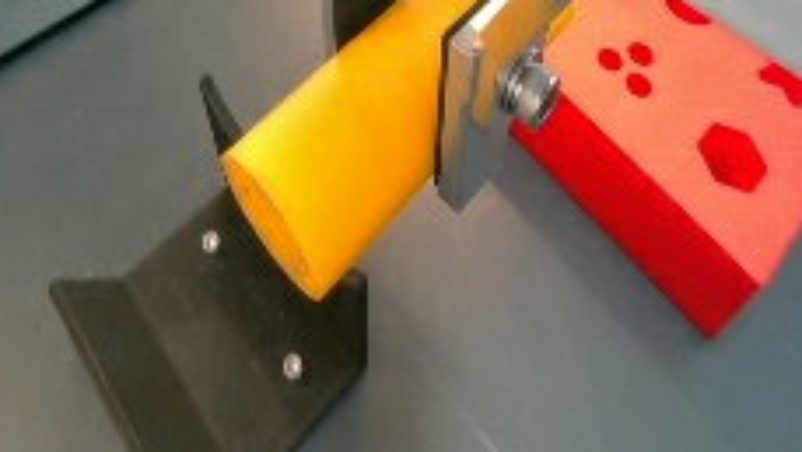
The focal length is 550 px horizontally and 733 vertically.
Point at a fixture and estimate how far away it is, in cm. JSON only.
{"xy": [197, 369], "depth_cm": 28.2}
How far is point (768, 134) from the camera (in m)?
0.30
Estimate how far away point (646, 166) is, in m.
0.29
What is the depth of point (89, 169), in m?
0.34
